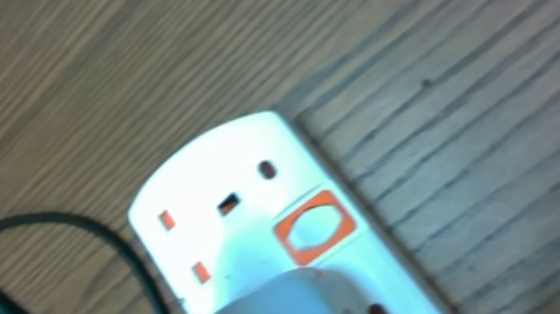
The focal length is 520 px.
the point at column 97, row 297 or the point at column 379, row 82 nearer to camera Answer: point at column 379, row 82
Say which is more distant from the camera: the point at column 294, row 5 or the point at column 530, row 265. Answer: point at column 294, row 5
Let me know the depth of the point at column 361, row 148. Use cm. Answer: 18.2
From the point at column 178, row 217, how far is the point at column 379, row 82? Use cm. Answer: 8.2
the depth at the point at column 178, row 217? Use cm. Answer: 17.6
